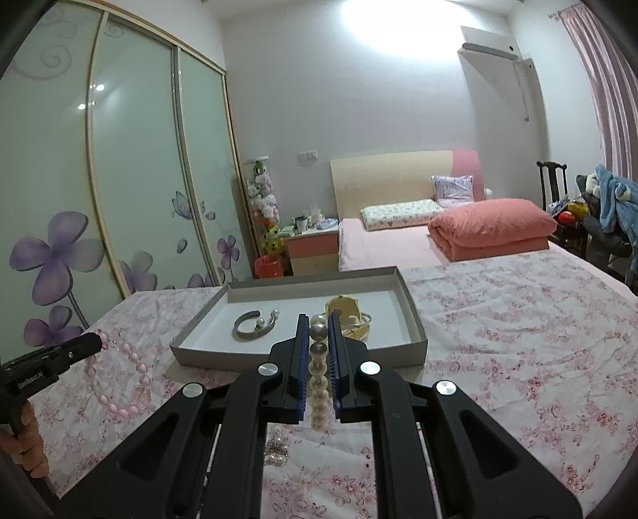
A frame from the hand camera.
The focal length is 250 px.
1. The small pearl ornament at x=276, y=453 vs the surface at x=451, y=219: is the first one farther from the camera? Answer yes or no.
no
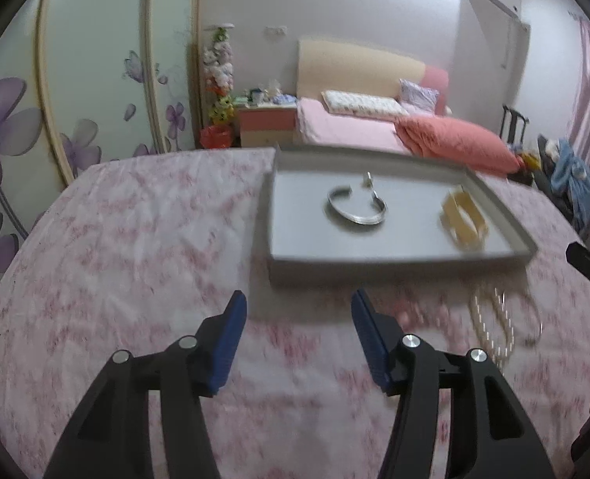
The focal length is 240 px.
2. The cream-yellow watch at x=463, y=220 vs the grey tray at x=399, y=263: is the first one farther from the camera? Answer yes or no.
yes
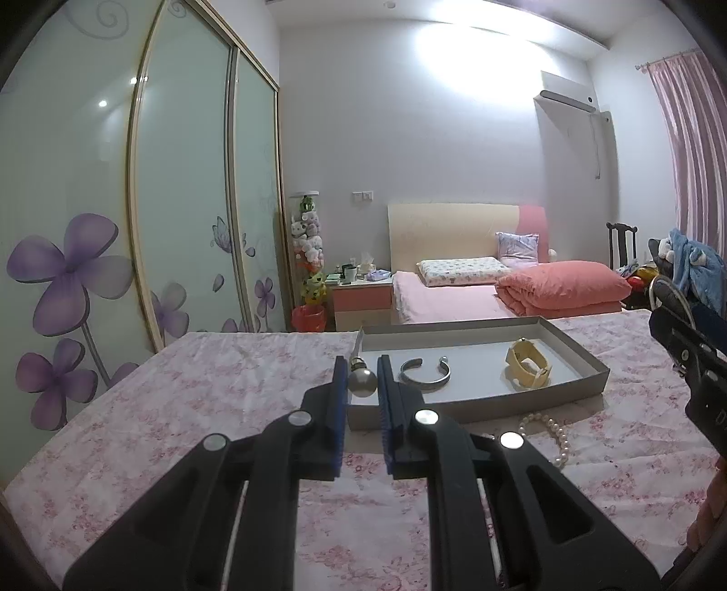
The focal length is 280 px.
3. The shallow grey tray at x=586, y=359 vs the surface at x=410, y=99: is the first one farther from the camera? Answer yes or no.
no
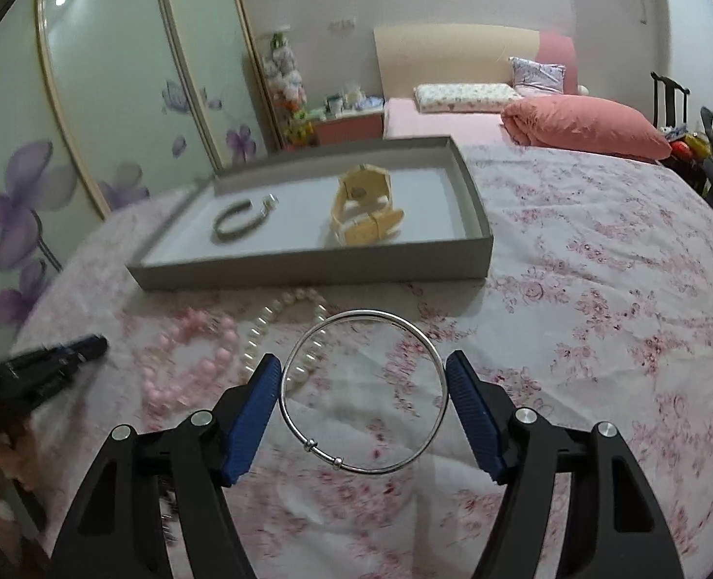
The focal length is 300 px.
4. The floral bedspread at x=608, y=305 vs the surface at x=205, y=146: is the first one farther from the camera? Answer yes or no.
no
